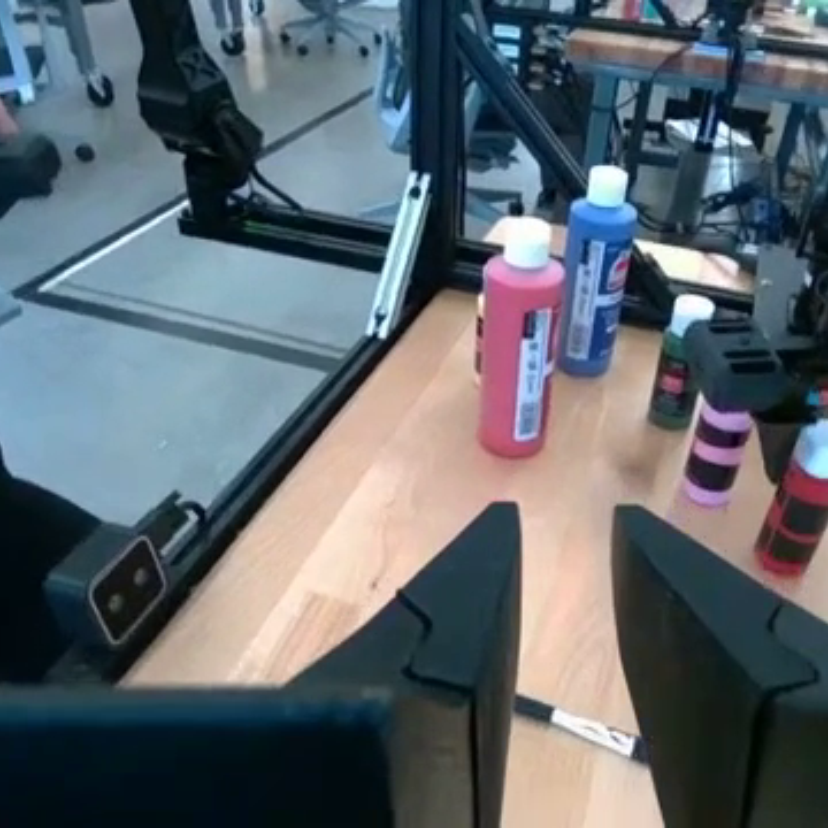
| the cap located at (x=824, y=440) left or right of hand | right |
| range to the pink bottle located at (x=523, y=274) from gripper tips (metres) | 0.359 |
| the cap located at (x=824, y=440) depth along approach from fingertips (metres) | 0.272 |
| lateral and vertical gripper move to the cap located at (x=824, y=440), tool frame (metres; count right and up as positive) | [0.161, -0.101] |
